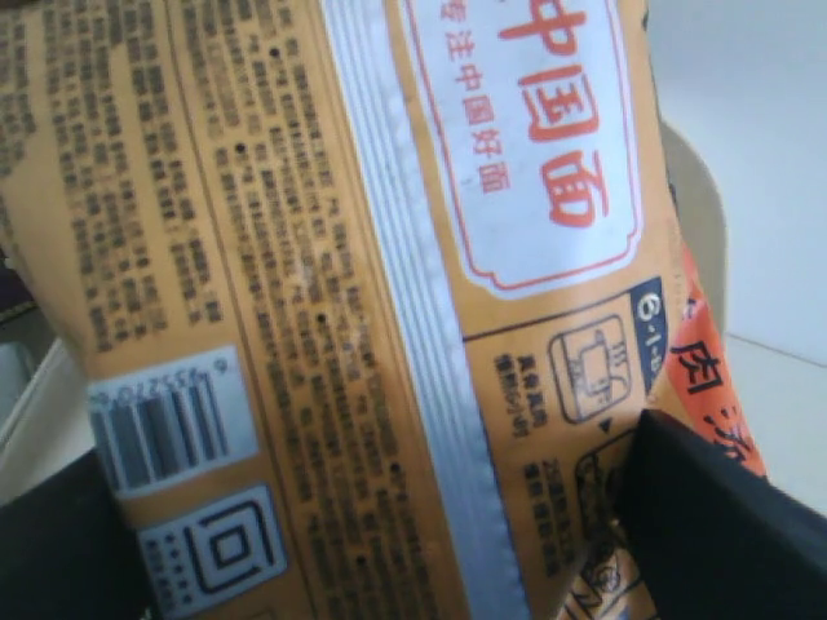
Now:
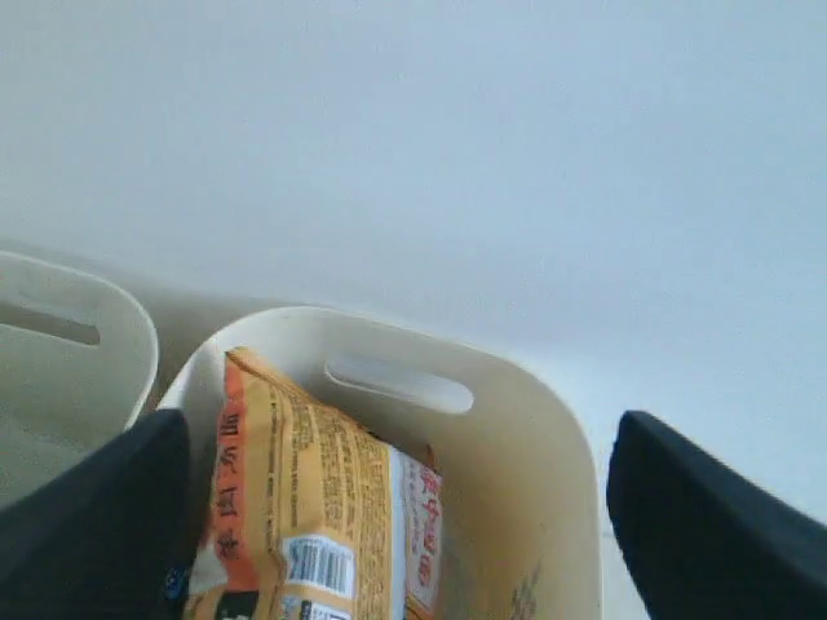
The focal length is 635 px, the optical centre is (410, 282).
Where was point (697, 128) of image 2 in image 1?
out of view
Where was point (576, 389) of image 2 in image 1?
[696, 146]
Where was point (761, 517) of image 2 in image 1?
on the gripper
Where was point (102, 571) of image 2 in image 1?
on the gripper
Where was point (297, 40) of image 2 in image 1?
out of view
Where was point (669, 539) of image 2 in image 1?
on the gripper
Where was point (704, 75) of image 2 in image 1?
out of view
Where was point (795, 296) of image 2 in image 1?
out of view
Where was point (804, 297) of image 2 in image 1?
out of view
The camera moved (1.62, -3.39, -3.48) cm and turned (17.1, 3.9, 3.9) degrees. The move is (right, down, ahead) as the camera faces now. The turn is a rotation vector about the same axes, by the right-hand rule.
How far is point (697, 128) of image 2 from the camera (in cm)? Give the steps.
Same point in image 1: out of view, so can't triangulate
Depth by eye ≈ 19.8 cm
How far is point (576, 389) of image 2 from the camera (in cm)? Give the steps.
Same point in image 1: (696, 146)
Lens distortion: small
Corrected for the turn = (696, 146) rotated by (-17.1, -3.9, -3.9) degrees = (637, 322)
Parallax in y = 322 - 389 = -67 px
Pixels from centre = 322 - 282 = 40 px
Depth = (focal length * move down - pixels from centre * move ahead) / parallax = (635 * (-3.39) - 40 * (-3.48)) / (-67) = (-2152.65 - (-139.2)) / (-67) = -2013.45 / (-67) = 30.1 cm
